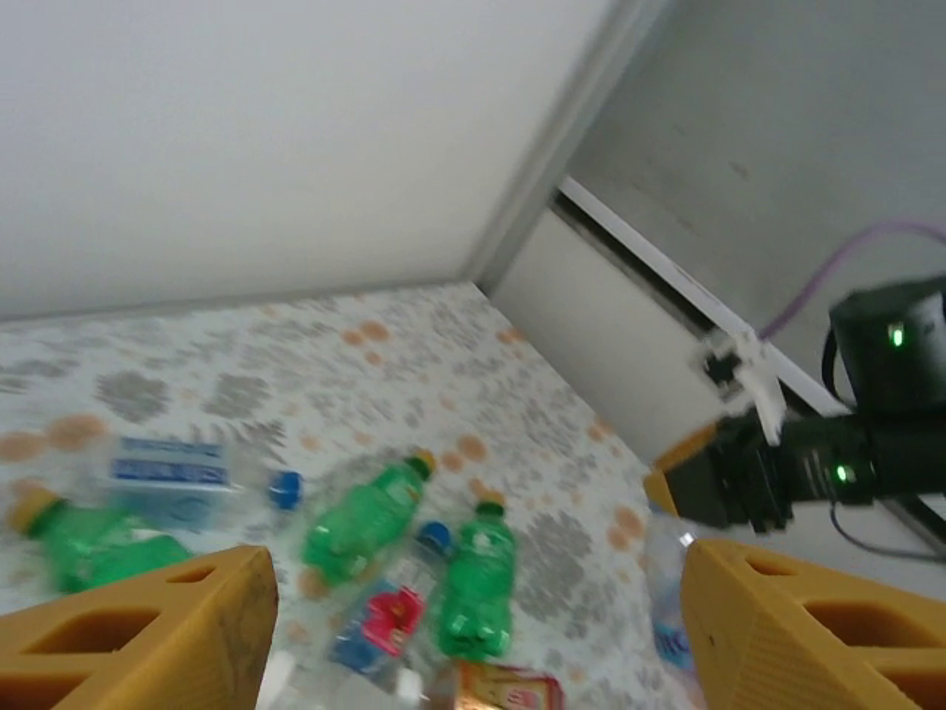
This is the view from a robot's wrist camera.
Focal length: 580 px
**Could the gripper sweep through the whole right half of the photo and hit the blue cap at (x=287, y=481)?**
No

**If the frame were rotated by two half-turns, where would the green bottle at (x=475, y=624) sit relative to the blue cap at (x=287, y=481), left or right?**
Right

